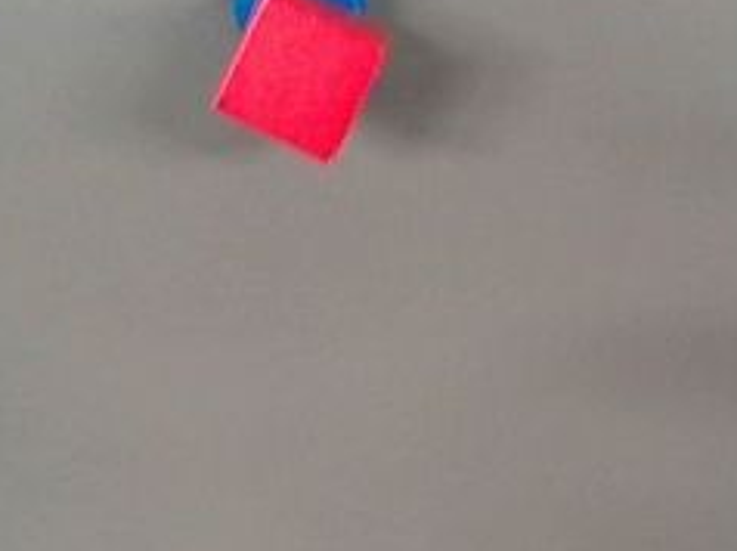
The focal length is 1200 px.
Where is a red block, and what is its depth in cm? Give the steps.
Location: (311, 57)
Endpoints: (272, 134), (333, 6)
Size in pixels = √((333 − 272)² + (134 − 6)²) = 142 px
True size ≈ 5.1 cm
Distance from the camera = focal length × true size ÷ size in pixels = 1200 × 5.1 ÷ 142 = 43.1 cm
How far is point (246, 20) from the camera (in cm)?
46.8
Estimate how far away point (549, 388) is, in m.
0.578
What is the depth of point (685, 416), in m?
0.584
